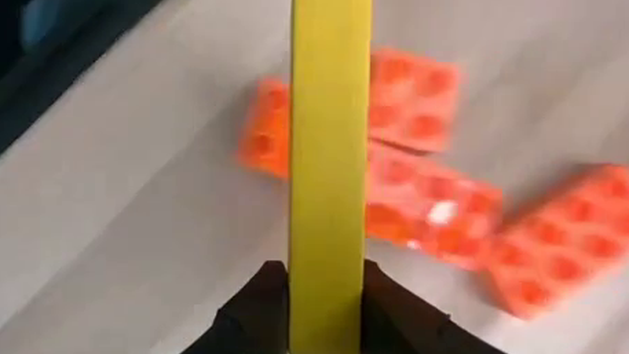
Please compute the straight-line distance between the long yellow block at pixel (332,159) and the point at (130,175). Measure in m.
The real-world distance between the long yellow block at pixel (332,159) and the point at (130,175) is approximately 0.104 meters.
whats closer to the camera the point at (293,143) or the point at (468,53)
The nearer to the camera, of the point at (293,143) and the point at (468,53), is the point at (293,143).
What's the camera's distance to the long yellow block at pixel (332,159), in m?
The image puts the long yellow block at pixel (332,159) at a depth of 0.086 meters.
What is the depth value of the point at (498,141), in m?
The depth of the point at (498,141) is 0.182 meters.
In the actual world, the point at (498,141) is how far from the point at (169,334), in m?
A string stretched from the point at (498,141) to the point at (169,334) would measure 0.148 meters.
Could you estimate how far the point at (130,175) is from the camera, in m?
The z-distance from the camera to the point at (130,175) is 0.161 meters.
